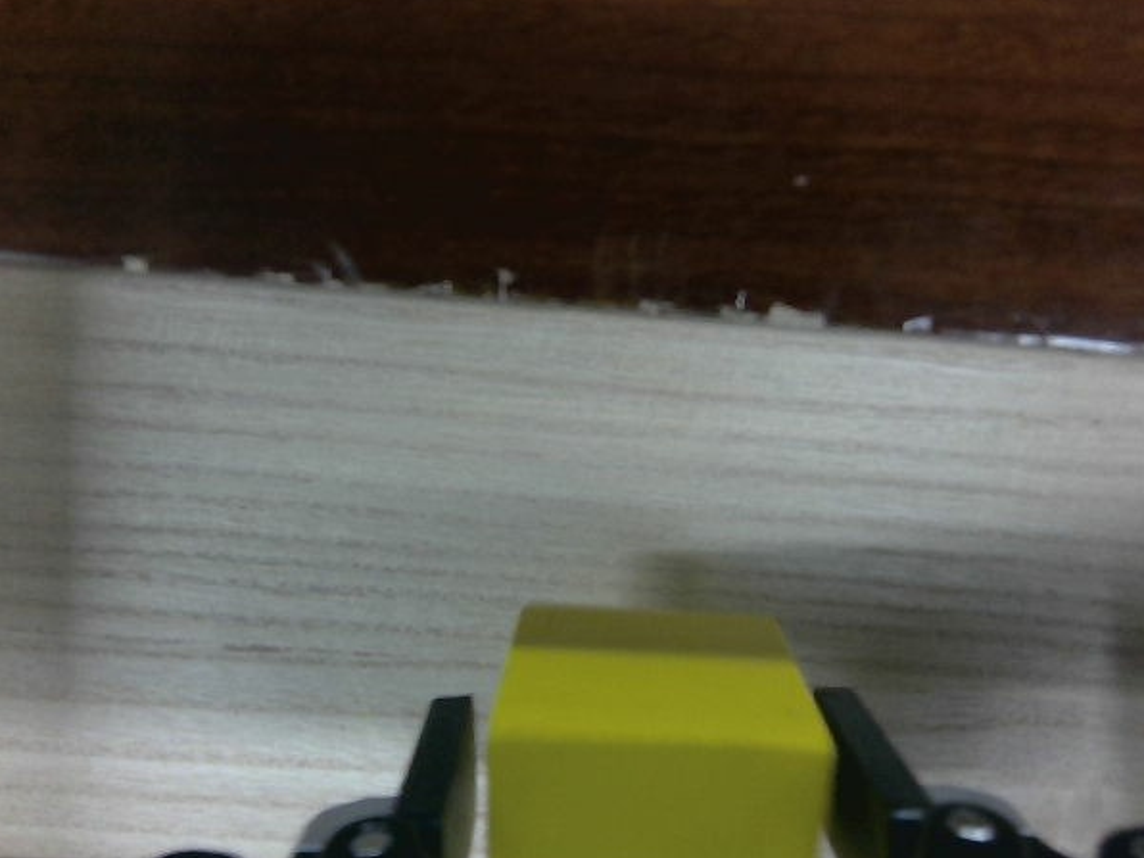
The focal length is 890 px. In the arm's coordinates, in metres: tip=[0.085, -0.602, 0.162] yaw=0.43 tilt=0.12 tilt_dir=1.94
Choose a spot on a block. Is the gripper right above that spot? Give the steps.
Block: at (663, 747)
Where the gripper would land: (640, 739)
Offset right in the image ≈ 0.000 m
Offset up in the image ≈ 0.013 m
Image right, in the arm's axes = (cos(yaw), sin(yaw)) = (cos(0.43), sin(0.43)) = (0.909, 0.417)
Image up, in the arm's axes = (-sin(yaw), cos(yaw)) = (-0.417, 0.909)
Move = offset right * image right + offset up * image up = 0.000 * (0.909, 0.417) + 0.013 * (-0.417, 0.909) = (-0.005, 0.012) m
Target = tip + move = (0.085, -0.602) + (-0.005, 0.012) = (0.080, -0.590) m
Length of the move = sqrt((-0.005)^2 + 0.012^2) = 0.013 m
Lined up (within 0.02 m)? 0.013 < 0.02, so yes
